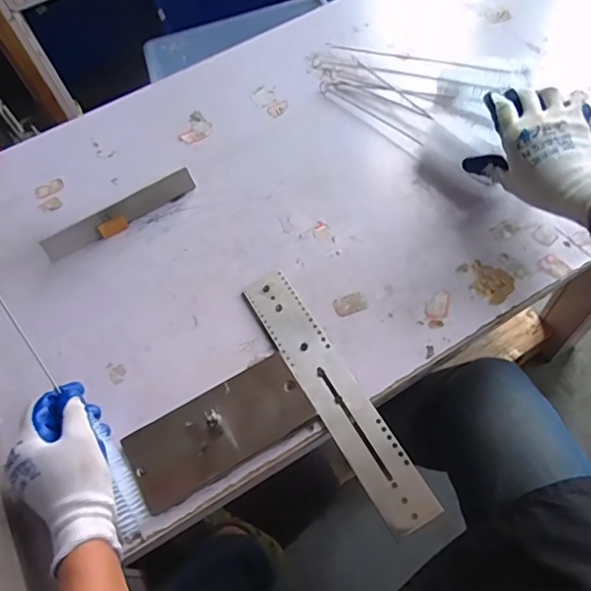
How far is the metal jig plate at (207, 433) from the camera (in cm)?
49.7
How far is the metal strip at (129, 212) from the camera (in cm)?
64.7
